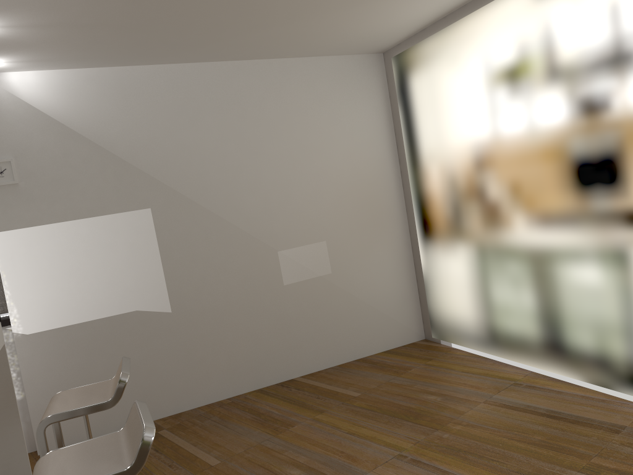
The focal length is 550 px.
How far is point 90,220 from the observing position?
4123 mm

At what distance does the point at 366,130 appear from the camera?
5060 mm

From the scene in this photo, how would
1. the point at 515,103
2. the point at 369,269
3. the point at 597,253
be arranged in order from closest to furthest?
the point at 597,253
the point at 515,103
the point at 369,269

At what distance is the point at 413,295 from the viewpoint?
5.28 metres

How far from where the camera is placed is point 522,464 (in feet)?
9.33

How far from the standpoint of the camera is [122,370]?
2.67m

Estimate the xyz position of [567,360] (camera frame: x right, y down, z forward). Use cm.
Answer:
(171, 83, 372)

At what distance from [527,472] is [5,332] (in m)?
3.59

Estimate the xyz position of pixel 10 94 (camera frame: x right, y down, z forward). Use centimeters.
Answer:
(-218, -102, 391)

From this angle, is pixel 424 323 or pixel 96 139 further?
pixel 424 323

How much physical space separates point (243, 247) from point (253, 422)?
1.42 metres

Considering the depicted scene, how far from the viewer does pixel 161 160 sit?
4325 mm

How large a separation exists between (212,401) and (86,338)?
111cm

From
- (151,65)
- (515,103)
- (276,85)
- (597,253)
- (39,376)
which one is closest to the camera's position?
(597,253)

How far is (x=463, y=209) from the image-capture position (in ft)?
14.6

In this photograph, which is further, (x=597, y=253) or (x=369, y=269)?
(x=369, y=269)

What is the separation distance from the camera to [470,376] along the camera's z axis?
13.7ft

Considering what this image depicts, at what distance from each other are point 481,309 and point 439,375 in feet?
2.12

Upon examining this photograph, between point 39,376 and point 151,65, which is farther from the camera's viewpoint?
point 151,65

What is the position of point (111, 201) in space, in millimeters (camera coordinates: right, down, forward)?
(-1563, -271, 4182)

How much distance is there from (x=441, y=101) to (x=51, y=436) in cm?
394

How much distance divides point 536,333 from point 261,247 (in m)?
2.26

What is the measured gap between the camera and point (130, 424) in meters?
2.12
